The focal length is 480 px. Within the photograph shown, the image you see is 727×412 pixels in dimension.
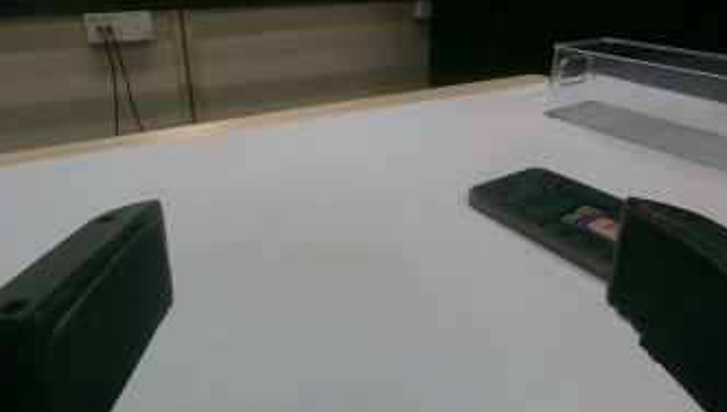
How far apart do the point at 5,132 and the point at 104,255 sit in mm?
1492

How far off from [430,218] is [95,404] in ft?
0.858

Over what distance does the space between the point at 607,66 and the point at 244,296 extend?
395mm

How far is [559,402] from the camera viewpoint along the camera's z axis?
0.191 meters

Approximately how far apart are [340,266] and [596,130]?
0.340 metres

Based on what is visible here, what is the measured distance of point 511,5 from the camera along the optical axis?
150.2 cm

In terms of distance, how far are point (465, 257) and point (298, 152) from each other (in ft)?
0.613

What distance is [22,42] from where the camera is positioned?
1162mm

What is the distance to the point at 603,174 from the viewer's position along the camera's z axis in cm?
38.5

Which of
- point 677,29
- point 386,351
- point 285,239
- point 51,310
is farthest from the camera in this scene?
point 677,29

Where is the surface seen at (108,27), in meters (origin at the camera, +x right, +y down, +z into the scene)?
(-0.697, -0.487, 1.244)

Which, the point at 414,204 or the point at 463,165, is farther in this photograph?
the point at 463,165

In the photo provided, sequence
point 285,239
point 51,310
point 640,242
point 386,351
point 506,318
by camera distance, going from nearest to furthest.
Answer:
point 51,310
point 640,242
point 386,351
point 506,318
point 285,239

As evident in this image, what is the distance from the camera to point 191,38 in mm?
1412

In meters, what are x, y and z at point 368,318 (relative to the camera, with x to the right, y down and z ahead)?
(0.002, 0.053, 0.228)

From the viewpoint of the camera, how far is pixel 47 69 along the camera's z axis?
3.992 ft

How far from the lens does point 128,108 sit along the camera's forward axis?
138.0 cm

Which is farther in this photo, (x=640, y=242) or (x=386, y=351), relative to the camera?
(x=386, y=351)

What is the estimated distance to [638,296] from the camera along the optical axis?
90 mm

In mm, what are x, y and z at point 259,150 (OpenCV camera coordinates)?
(-90, -48, 407)

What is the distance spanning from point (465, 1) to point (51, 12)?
115.6 centimetres

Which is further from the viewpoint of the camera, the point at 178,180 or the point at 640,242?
the point at 178,180

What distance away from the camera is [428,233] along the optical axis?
298mm
